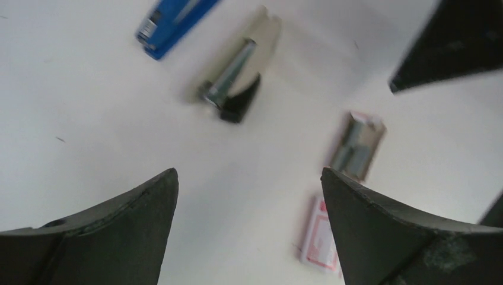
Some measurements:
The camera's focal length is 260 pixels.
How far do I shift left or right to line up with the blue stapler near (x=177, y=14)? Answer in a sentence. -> The TCP must translate sideways to align with the blue stapler near (x=177, y=14), by 9.4 cm to the left.
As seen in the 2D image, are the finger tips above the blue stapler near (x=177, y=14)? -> No.
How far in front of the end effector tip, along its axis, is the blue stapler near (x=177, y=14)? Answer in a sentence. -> Projected onto the approach axis, the distance from the fingertips to the blue stapler near (x=177, y=14) comes to 25.2 cm.
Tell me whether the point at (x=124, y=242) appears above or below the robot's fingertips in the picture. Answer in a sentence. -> The point at (x=124, y=242) appears below the robot's fingertips in the picture.
